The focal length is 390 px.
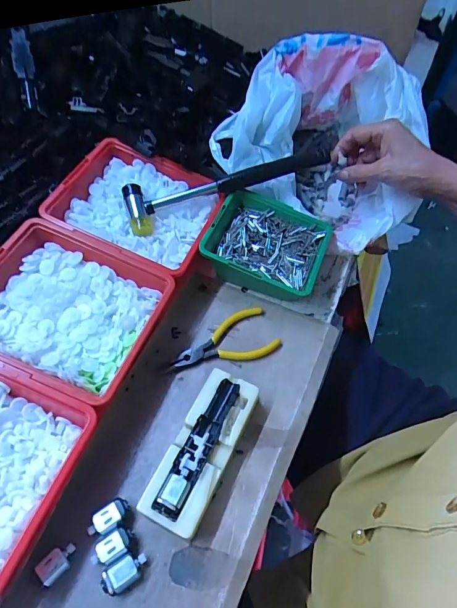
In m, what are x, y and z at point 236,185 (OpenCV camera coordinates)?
(0.010, -0.137, 0.451)

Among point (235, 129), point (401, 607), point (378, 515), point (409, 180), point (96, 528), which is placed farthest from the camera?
point (235, 129)

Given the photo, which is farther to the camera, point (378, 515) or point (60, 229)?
point (60, 229)

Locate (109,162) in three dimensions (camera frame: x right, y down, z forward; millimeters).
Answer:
(-145, -172, 477)

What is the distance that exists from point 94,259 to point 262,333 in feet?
0.63

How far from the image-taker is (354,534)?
0.34m

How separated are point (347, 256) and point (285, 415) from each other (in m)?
0.21

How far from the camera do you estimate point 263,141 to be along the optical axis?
477 mm

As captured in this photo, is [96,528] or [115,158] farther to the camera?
[115,158]

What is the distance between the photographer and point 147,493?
0.31 meters

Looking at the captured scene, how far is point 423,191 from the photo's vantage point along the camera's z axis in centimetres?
43.6

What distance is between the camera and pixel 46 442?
324 mm

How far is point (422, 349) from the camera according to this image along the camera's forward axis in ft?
3.90

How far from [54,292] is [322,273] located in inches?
11.53

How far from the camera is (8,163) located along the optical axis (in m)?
0.44

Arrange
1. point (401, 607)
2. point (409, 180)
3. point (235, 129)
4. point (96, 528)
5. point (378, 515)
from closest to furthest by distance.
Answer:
point (401, 607) < point (378, 515) < point (96, 528) < point (409, 180) < point (235, 129)

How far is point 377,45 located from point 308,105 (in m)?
0.10

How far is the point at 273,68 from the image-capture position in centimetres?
48.9

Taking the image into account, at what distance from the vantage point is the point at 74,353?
0.37 metres

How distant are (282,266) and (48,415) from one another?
0.27m

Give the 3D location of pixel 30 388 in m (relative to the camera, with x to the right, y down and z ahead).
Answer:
(-0.162, 0.069, 0.322)

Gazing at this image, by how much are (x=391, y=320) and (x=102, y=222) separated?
99.7cm

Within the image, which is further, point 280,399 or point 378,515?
point 280,399
